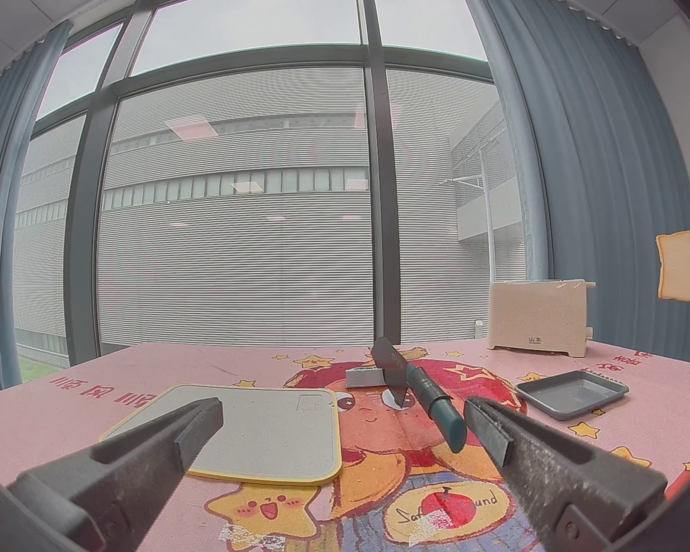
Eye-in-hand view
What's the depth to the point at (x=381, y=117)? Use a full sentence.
The point at (x=381, y=117) has a depth from the camera of 0.959 m.
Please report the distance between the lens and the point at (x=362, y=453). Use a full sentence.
From the lens, the point at (x=362, y=453) is about 0.235 m away.
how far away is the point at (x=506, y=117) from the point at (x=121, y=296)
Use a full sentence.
Between the point at (x=121, y=296) and the point at (x=506, y=117), the distance is 2.008 m.
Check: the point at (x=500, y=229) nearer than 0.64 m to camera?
no
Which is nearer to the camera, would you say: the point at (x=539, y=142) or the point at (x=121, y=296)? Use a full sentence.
For the point at (x=539, y=142) versus the point at (x=121, y=296), closer to the camera is the point at (x=539, y=142).
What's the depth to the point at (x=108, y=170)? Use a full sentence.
The point at (x=108, y=170) is at a depth of 1.040 m.
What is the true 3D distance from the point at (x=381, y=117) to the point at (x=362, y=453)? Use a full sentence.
In the real scene, the point at (x=381, y=117) and the point at (x=362, y=453) are separated by 1.101 m, point to point.
